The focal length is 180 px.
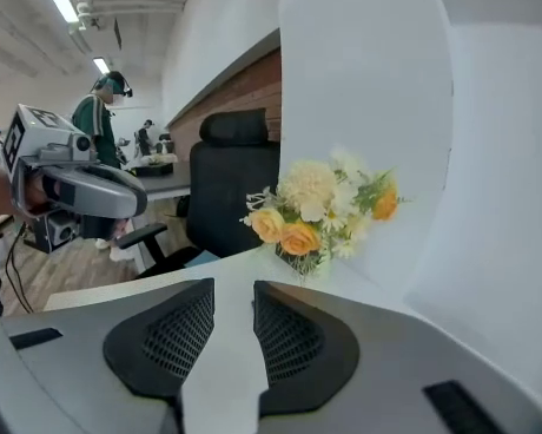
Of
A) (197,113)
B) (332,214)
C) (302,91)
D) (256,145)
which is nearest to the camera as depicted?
(332,214)

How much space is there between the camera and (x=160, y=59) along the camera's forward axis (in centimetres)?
242.0

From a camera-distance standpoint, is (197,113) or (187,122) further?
(187,122)

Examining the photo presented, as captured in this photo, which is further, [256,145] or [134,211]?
[256,145]

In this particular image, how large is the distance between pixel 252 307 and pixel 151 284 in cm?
19.3

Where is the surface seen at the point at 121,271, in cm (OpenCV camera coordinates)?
(-135.1, 56.9, 127.8)

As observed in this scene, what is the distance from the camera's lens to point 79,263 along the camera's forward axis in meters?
1.190

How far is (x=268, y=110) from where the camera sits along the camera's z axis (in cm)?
76.8

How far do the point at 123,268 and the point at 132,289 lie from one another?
1.598m

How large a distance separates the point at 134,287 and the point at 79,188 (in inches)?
10.14

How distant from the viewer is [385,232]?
30.6cm

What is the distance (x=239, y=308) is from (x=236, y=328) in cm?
3.7

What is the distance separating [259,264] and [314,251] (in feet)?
0.699

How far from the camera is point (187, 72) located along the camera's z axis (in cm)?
123.8

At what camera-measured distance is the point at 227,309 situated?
0.891ft

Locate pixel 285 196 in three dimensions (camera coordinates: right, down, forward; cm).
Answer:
(1.6, -2.2, 19.1)

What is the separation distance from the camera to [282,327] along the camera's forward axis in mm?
85

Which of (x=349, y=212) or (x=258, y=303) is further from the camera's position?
(x=349, y=212)

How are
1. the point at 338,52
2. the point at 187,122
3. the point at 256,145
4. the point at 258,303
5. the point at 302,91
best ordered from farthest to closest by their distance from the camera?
1. the point at 187,122
2. the point at 256,145
3. the point at 302,91
4. the point at 338,52
5. the point at 258,303

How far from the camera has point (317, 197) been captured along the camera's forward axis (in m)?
0.177

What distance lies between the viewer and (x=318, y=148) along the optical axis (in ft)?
1.257

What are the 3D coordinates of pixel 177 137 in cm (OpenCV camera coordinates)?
(-169.0, -145.6, 272.6)

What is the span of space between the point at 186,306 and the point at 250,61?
992 mm
